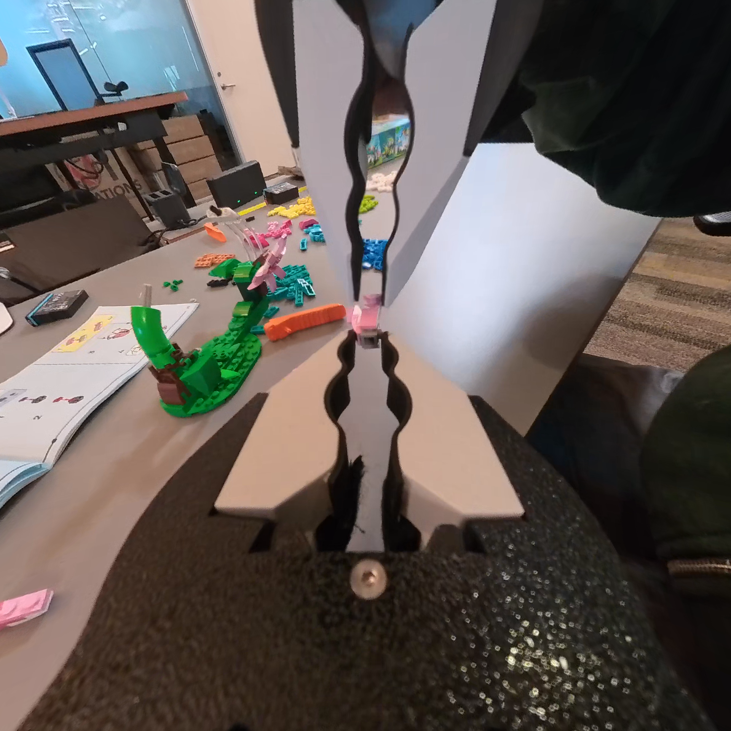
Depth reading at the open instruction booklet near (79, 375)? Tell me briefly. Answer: Roughly 0.267 m from the viewpoint.
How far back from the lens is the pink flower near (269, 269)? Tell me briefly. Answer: 0.280 m.
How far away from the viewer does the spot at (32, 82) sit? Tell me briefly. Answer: Around 2.429 m.
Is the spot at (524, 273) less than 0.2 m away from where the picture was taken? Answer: No.
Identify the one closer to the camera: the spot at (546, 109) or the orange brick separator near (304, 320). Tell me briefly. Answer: The spot at (546, 109).
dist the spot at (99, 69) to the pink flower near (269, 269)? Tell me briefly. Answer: Approximately 4.070 m.
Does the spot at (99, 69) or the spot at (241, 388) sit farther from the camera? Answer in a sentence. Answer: The spot at (99, 69), it's more distant.
